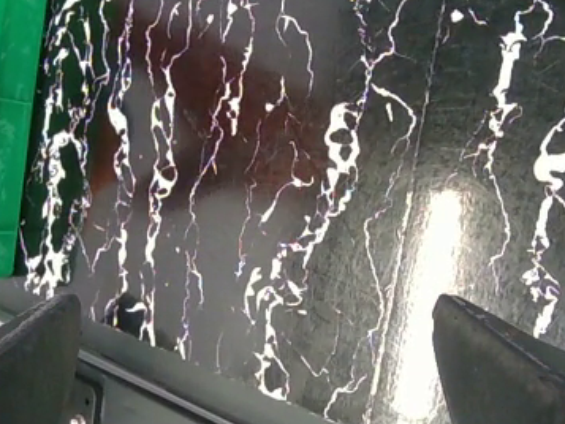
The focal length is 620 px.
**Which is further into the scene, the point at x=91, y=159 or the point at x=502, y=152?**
Looks like the point at x=91, y=159.

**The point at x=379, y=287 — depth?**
The camera is 380 mm from the point at x=379, y=287.

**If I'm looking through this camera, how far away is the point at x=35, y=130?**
Maybe 588 mm.

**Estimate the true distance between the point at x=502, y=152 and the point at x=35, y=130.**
Close to 436 mm.

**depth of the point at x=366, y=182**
387 mm.

